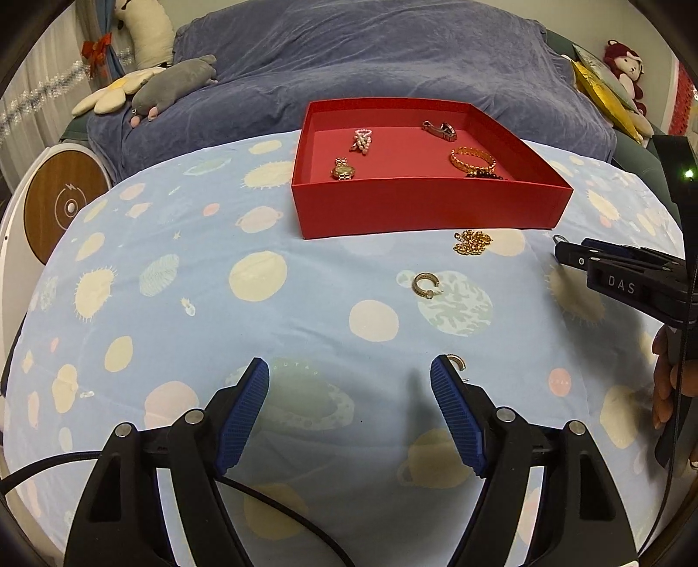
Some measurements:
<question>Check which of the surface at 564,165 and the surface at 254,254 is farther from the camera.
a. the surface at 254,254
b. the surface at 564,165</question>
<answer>b.</answer>
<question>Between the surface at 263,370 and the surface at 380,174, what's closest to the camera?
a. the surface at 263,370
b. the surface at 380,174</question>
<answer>a.</answer>
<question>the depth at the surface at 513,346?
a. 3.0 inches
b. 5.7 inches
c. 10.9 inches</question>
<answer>b.</answer>
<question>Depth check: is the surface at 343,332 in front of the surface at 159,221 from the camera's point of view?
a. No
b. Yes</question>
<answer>b.</answer>
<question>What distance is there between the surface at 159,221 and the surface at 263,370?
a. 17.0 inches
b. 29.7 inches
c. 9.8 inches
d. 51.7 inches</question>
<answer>c.</answer>
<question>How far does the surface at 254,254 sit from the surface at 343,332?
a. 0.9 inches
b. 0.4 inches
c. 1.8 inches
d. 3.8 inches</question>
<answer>d.</answer>
